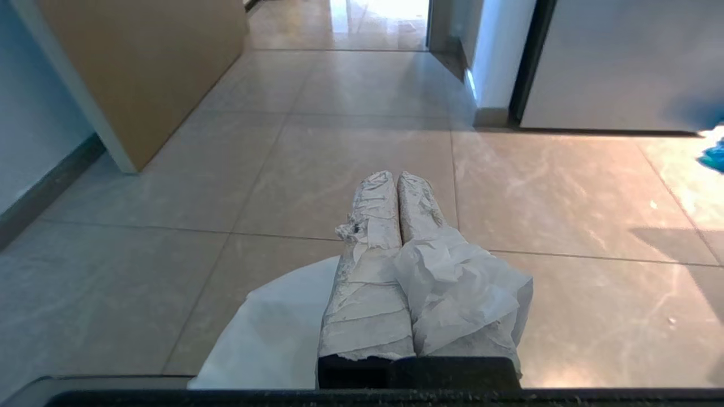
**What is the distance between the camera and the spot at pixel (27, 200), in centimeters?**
105

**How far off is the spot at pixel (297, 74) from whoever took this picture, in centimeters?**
169

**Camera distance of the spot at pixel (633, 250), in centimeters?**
91

